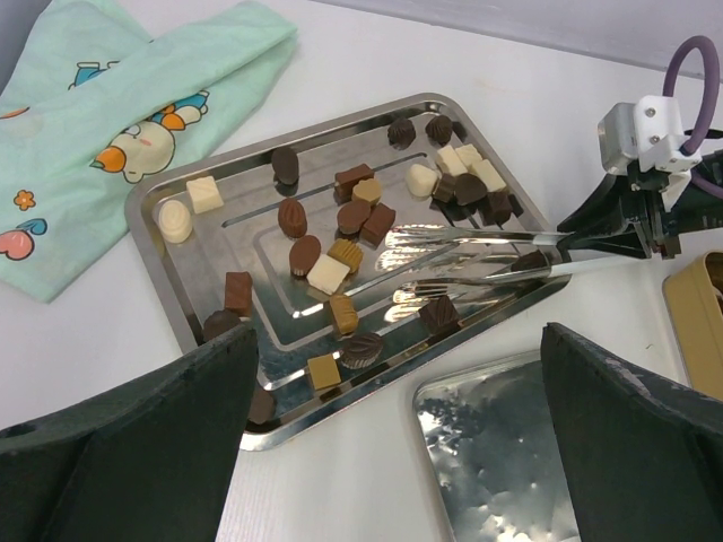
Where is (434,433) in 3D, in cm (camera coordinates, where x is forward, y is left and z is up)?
(37.9, -5.8, -12.8)

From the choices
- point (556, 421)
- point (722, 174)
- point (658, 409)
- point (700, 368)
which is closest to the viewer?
point (658, 409)

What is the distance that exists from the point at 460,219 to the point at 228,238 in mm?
215

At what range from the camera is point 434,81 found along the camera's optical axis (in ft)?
1.806

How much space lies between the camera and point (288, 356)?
1.296 ft

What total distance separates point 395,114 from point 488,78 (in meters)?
0.138

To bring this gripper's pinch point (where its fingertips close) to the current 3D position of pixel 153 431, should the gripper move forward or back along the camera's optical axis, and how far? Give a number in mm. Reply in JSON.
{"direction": "back", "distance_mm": 59}

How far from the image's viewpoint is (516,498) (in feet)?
1.190

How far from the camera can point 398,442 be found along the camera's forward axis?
37.6 cm

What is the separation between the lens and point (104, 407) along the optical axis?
0.089 meters

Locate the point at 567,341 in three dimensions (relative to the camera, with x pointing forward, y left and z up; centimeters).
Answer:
(12.0, -5.3, -1.8)

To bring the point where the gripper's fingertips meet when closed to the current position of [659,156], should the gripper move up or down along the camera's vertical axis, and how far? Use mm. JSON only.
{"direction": "up", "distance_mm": 87}

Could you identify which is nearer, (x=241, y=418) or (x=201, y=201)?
(x=241, y=418)

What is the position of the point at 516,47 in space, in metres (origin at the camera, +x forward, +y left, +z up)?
(0.595, -0.195, 0.280)

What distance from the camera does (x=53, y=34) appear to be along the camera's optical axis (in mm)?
491

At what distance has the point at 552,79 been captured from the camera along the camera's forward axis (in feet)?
1.897

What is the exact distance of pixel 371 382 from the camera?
1.267ft

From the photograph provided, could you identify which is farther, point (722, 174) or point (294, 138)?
point (294, 138)

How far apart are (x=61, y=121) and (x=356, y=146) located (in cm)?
25.4

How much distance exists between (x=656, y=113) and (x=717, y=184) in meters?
0.081

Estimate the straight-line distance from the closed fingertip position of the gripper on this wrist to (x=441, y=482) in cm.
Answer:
26.2

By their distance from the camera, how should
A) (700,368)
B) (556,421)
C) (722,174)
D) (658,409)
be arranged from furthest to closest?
(700,368) > (722,174) > (556,421) > (658,409)

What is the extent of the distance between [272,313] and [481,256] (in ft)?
0.650

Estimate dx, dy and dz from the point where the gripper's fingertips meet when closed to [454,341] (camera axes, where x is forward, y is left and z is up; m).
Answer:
(0.259, -0.068, -0.041)

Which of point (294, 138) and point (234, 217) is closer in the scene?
point (234, 217)

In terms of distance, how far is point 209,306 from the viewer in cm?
40.5

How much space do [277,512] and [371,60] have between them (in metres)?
0.462
